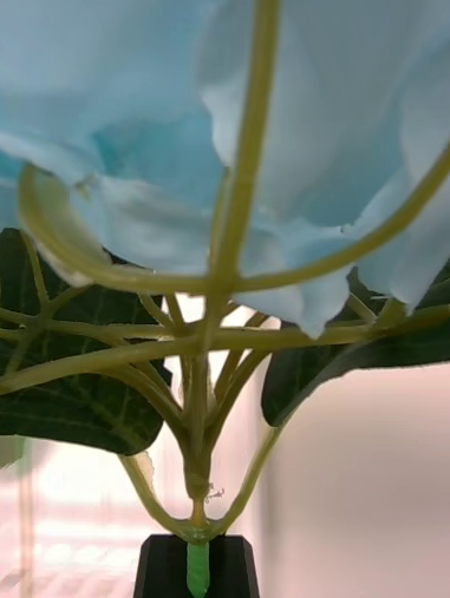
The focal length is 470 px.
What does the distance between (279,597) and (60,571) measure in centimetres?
17.1

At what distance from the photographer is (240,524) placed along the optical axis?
1.147 feet

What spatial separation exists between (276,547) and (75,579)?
0.516ft

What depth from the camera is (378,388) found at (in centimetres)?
34.8

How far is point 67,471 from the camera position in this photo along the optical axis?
0.359m

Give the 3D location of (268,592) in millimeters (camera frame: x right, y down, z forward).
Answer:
(34, 225, 345)

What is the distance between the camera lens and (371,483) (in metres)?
0.343

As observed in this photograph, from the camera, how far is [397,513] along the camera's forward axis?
34.0cm

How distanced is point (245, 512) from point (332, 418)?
0.326 feet

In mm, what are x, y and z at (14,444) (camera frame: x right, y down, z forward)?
(-172, 119, 365)

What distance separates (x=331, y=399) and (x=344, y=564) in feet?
0.406

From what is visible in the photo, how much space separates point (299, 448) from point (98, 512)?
0.544ft

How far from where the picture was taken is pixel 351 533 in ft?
1.122

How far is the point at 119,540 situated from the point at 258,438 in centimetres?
13.6

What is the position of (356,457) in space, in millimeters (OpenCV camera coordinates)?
(98, 118, 346)

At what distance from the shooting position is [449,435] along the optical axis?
1.115ft

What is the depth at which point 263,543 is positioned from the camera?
34.8 cm

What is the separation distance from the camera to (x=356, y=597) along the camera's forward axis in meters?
0.338
